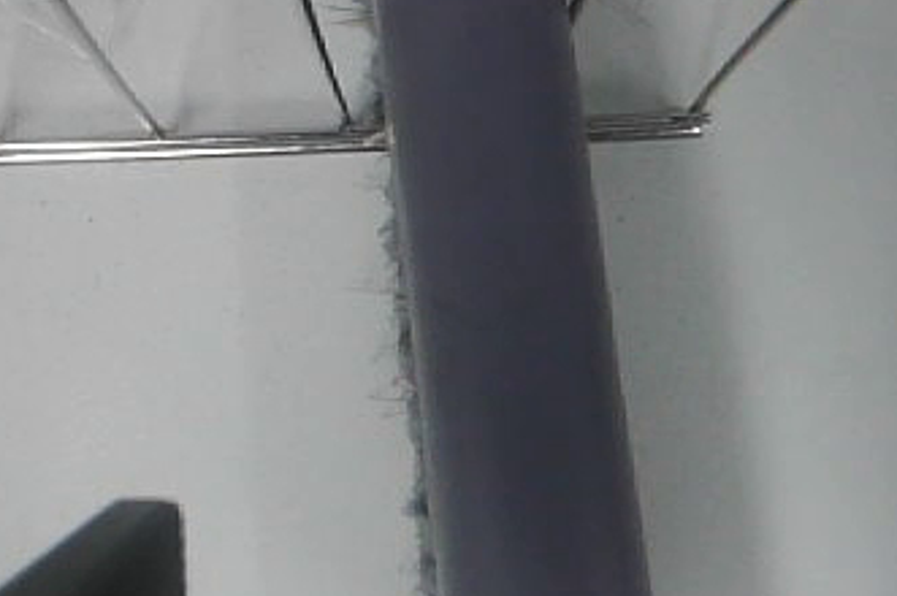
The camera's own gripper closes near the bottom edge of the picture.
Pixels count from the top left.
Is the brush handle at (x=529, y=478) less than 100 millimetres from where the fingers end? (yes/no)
Yes.
